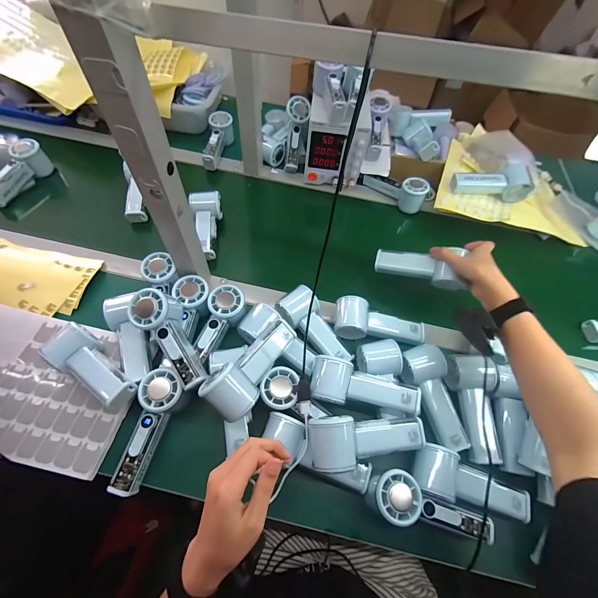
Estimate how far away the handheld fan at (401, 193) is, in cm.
68.0
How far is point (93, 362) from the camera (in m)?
0.396
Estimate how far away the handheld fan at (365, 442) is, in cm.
38.9
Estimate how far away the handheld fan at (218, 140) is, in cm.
73.6
